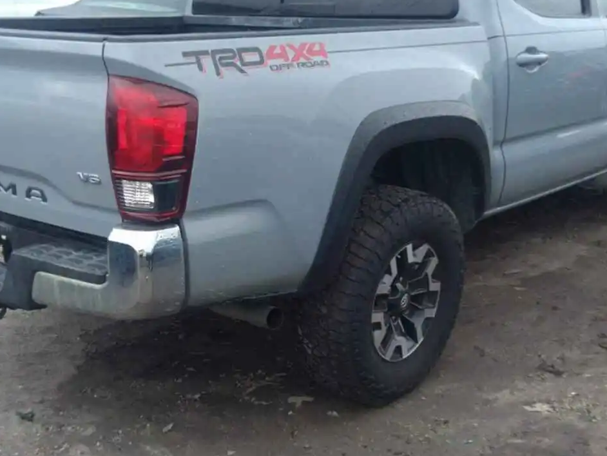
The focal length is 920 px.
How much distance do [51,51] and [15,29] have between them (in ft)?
4.40

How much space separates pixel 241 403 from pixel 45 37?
1732mm

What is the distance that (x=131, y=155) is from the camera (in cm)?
277

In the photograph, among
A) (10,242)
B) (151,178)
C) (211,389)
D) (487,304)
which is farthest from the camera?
(487,304)

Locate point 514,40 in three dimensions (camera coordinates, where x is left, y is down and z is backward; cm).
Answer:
(-95, -85, -423)

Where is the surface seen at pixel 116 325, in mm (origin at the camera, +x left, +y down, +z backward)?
(948, 493, -4625)

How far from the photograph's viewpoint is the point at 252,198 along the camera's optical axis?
10.1 feet

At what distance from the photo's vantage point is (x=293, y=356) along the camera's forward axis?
4.24 meters

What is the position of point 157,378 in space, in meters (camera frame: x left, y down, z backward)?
(0.65, 0.67, -4.06)

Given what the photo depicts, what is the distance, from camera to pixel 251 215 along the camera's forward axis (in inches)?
122

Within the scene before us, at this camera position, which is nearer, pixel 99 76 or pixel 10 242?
pixel 99 76

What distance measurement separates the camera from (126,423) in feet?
12.1

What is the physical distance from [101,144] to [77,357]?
177cm

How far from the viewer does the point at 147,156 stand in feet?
9.06

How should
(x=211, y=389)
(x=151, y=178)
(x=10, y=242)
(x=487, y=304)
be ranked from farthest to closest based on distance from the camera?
(x=487, y=304) → (x=211, y=389) → (x=10, y=242) → (x=151, y=178)

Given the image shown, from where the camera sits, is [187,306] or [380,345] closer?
[187,306]

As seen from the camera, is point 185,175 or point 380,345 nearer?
point 185,175

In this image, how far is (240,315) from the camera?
3.39m

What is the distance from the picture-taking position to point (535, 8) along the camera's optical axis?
450cm

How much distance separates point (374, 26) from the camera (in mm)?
4057

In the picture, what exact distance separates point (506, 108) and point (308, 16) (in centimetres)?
107

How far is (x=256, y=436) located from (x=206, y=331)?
104cm

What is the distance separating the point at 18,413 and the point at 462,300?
2448mm
